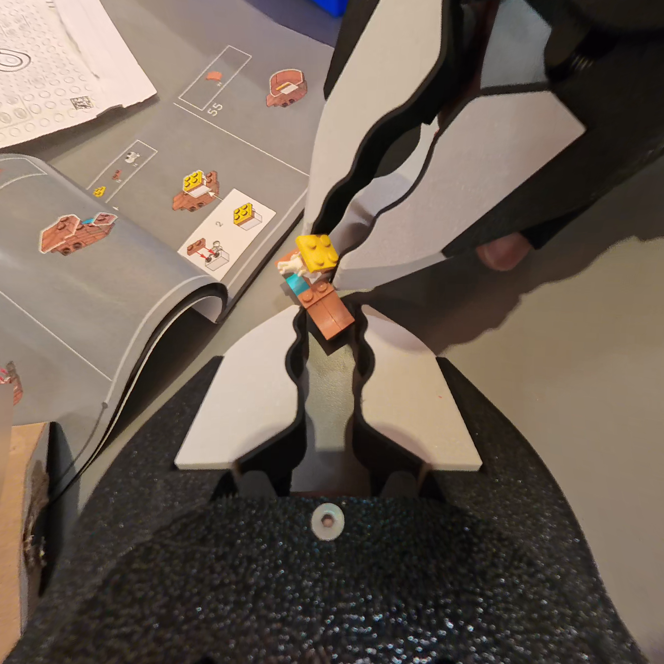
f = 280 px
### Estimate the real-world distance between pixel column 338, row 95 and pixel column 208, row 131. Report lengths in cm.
The distance is about 12.8 centimetres.

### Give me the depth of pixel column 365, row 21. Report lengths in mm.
I'd say 83 millimetres.

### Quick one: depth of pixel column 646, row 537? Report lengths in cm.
It's roughly 11.9 centimetres from the lens.

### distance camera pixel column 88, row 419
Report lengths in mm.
It's 135 millimetres away.

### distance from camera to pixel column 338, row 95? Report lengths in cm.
It's roughly 9.5 centimetres from the lens.

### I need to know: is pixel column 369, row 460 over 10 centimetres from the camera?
Nope.

